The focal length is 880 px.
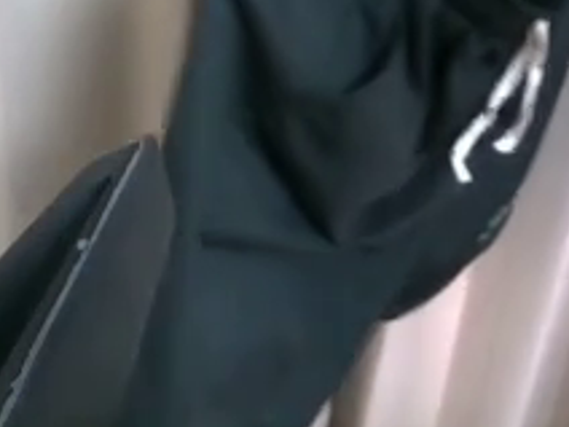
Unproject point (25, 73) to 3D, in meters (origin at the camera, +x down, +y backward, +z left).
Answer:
(-0.134, -0.890, 0.242)

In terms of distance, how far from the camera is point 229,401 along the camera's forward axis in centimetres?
62.6

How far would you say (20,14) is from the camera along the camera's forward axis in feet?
2.80

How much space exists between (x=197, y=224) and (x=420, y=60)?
0.17 meters

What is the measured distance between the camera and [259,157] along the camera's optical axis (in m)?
0.55

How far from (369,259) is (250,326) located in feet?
0.38

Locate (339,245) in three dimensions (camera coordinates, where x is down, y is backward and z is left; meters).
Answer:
(0.023, -0.641, -0.042)

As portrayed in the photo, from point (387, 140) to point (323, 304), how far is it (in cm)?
16.3

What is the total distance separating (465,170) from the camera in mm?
708

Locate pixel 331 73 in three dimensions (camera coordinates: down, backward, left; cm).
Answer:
(-8.2, -51.6, -2.9)

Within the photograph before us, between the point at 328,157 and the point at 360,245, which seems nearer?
the point at 328,157

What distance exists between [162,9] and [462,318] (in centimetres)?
55.1

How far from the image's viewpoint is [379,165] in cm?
58.0

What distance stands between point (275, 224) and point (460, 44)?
171mm

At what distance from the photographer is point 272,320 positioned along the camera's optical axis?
0.64 metres

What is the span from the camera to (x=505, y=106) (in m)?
0.66

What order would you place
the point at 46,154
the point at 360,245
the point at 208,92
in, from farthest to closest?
1. the point at 46,154
2. the point at 360,245
3. the point at 208,92

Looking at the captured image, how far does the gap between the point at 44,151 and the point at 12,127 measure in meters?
0.04

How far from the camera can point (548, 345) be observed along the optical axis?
3.491ft

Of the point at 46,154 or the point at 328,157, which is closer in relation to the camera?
the point at 328,157

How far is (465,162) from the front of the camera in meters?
0.70

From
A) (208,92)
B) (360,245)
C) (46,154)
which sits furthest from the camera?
(46,154)
